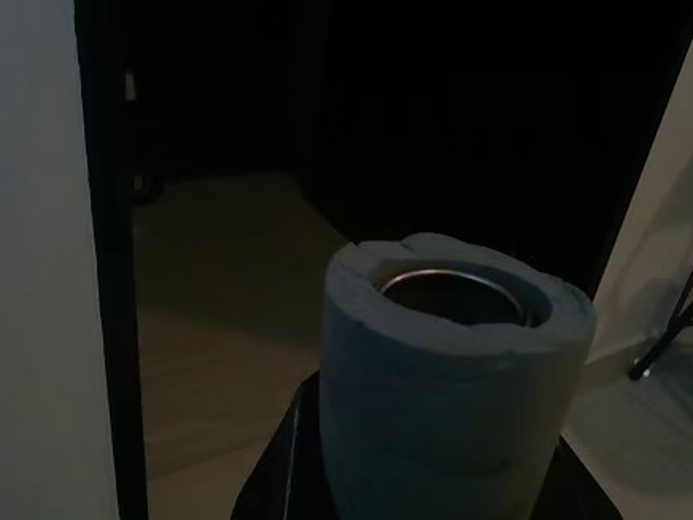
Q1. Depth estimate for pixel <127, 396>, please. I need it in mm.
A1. 632 mm.

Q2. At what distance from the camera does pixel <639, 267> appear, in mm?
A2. 1094 mm.

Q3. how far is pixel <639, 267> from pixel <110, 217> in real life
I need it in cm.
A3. 90.0 cm.

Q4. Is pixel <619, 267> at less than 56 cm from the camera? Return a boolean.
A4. False

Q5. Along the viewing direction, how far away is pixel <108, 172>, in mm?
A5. 510 mm.

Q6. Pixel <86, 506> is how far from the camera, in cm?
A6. 68.2 cm.

